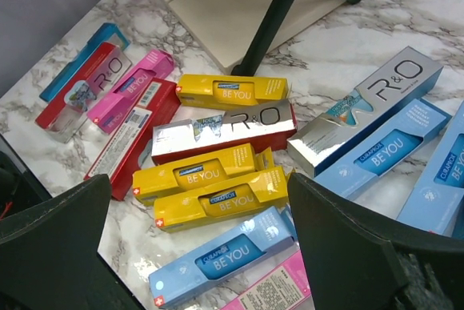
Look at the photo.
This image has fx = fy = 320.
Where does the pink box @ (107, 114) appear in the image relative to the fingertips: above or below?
above

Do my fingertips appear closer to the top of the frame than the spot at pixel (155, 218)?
yes

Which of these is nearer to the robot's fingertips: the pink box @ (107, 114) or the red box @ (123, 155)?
red box

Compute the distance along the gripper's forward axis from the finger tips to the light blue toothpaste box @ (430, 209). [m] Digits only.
0.052

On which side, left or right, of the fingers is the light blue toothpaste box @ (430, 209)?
right

